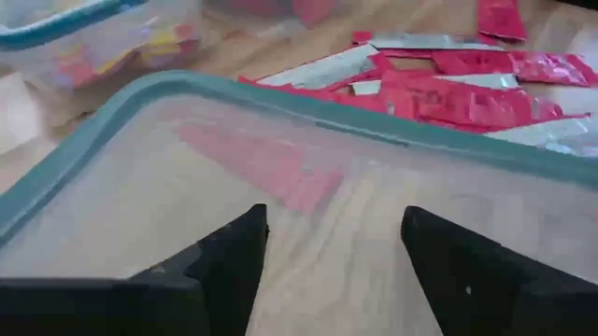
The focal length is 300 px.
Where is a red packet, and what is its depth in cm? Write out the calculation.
Location: (499, 18)
Edge pixels: (478, 20), (521, 20)
Apparent size = 521 − 478 = 43 px
True size ≈ 3.4 cm
Distance from the camera = focal length × true size / apparent size = 300 × 3.4 / 43 = 23.7 cm
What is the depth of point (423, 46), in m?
0.233
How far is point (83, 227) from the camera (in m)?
0.163
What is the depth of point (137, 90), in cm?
21.0
